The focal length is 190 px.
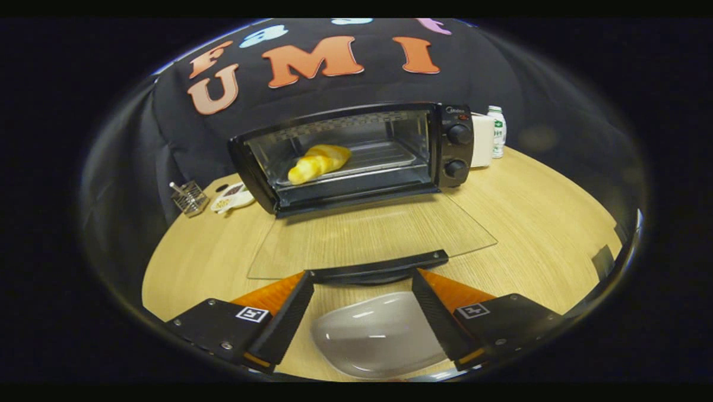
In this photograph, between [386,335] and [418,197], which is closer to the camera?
[386,335]

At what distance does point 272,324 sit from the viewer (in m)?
0.070

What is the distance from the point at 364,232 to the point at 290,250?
0.391 feet

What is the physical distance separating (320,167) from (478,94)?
88.4 cm

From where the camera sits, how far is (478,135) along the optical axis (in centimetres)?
35.3

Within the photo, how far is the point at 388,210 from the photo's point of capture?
0.327m

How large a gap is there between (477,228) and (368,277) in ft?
0.625

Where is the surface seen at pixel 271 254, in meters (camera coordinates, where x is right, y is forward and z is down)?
(-0.134, 0.274, 0.095)

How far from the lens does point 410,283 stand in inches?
7.61

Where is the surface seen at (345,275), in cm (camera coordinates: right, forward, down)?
(-1.1, 16.5, 7.8)

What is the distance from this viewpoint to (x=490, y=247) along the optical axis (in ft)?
0.691

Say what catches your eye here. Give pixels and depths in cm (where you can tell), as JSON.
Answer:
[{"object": "little wire basket", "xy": [189, 197]}, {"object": "white dish", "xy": [374, 334], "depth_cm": 14.2}, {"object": "black cloth wall", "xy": [172, 129]}, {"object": "black toaster oven", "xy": [451, 150], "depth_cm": 27.0}, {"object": "green label", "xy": [496, 132]}]

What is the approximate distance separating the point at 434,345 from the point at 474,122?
44.8cm

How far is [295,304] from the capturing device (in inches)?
4.09

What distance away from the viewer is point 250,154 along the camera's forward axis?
0.257m

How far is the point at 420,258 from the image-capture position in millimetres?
166

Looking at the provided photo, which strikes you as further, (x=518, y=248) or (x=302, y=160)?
(x=302, y=160)

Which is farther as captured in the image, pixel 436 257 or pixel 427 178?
pixel 427 178
